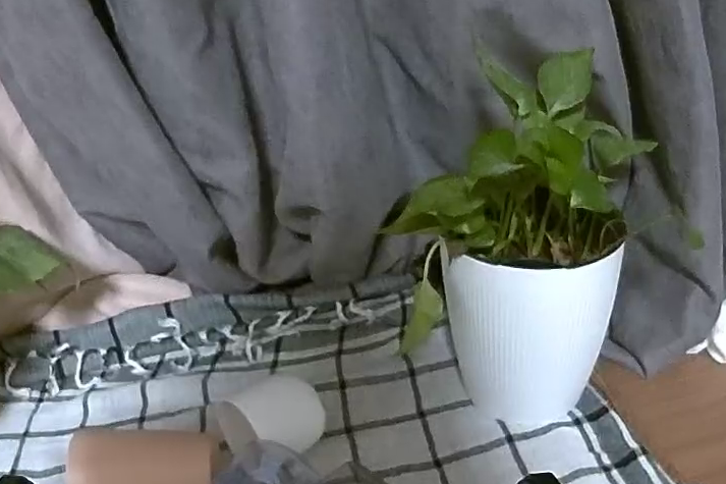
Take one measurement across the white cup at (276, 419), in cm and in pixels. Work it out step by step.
Actual size ≈ 7.8 cm
Edge pixels: (226, 444), (319, 398)
Apparent size = √((319 - 226)² + (444 - 398)²) = 104 px
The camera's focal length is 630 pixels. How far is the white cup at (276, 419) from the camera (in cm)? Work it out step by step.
Distance = focal length · actual size / apparent size = 630 · 7.8 / 104 = 47.2 cm
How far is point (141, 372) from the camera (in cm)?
60.4
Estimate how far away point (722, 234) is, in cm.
41.1
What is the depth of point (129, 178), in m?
0.53
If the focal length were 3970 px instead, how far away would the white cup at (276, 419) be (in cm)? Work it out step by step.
Distance = focal length · actual size / apparent size = 3970 · 7.8 / 104 = 297.8 cm
